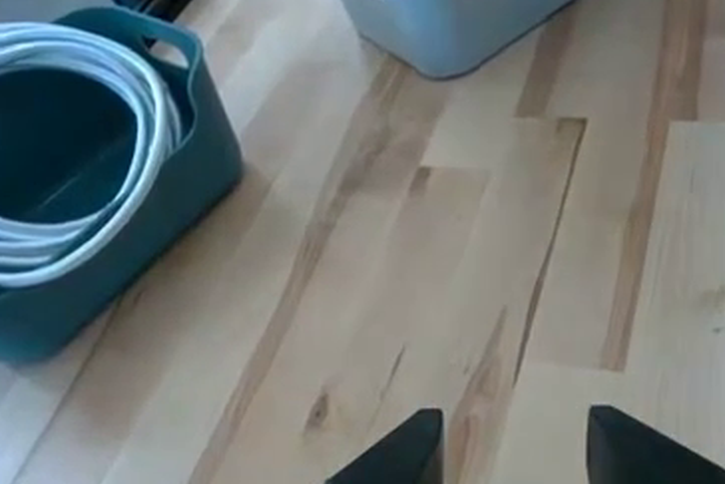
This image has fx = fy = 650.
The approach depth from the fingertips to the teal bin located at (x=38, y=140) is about 33 cm.
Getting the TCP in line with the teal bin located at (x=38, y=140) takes 28 cm left and 2 cm up.
